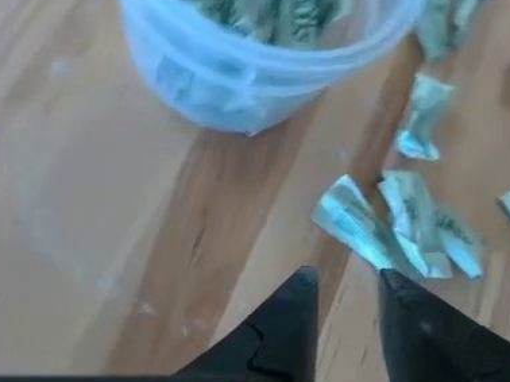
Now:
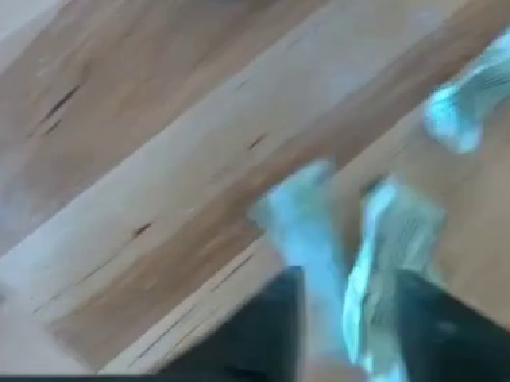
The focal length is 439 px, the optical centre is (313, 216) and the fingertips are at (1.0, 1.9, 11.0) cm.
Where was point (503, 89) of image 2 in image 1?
[431, 119]
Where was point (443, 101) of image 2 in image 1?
[405, 138]
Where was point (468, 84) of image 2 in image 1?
[414, 123]
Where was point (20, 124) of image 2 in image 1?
[180, 264]
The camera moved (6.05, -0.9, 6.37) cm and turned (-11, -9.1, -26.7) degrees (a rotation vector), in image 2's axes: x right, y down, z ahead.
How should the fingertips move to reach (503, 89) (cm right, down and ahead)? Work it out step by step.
In image 1: (431, 119)
Lens distortion: small
Corrected for the turn = (431, 119) rotated by (11, 9.1, 26.7) degrees = (572, 109)
Parallax in x = 572 − 503 = 69 px
Pixels from centre = 572 − 313 = 259 px
Depth = (focal length × move right − pixels from centre × move ahead) ÷ parallax = (439 × 6.05 − 259 × 6.37) ÷ 69 = (2655.95 − 1649.83) ÷ 69 = 1006.12 ÷ 69 = 14.6 cm
Right of the camera = (x − centre x) × depth ÷ focal length = (503 − 313) × 14.6 ÷ 439 = 6.3 cm
Down from the camera = (y − centre y) × depth ÷ focal length = (89 − 216) × 14.6 ÷ 439 = -4.2 cm
Offset = (right, down, depth) − fingertips = (6.3, -4.2, 14.6) − (1.0, 1.9, 11.0) = (5.3, -6.1, 3.6) cm
Would the fingertips close on that exact spot? no
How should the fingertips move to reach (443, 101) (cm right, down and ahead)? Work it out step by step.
In image 1: (405, 138)
Lens distortion: small
Corrected for the turn = (405, 138) rotated by (11, 9.1, 26.7) degrees = (534, 116)
Parallax in x = 534 − 443 = 91 px
Pixels from centre = 534 − 313 = 221 px
Depth = (focal length × move right − pixels from centre × move ahead) ÷ parallax = (439 × 6.05 − 221 × 6.37) ÷ 91 = (2655.95 − 1407.77) ÷ 91 = 1248.18 ÷ 91 = 13.7 cm
Right of the camera = (x − centre x) × depth ÷ focal length = (443 − 313) × 13.7 ÷ 439 = 4.1 cm
Down from the camera = (y − centre y) × depth ÷ focal length = (101 − 216) × 13.7 ÷ 439 = -3.6 cm
Offset = (right, down, depth) − fingertips = (4.1, -3.6, 13.7) − (1.0, 1.9, 11.0) = (3.1, -5.5, 2.7) cm
Would the fingertips close on that exact spot? no
